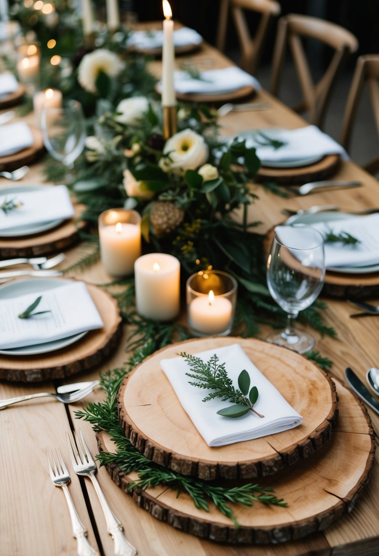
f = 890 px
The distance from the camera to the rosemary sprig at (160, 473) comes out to 43 inches.
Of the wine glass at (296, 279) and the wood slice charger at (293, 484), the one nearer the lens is the wood slice charger.
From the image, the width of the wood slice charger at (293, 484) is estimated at 11 inches.
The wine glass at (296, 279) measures 3 inches across.
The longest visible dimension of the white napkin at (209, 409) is 7 inches.
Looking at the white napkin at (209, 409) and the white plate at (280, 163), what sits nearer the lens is the white napkin.
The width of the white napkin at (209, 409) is 5 inches.
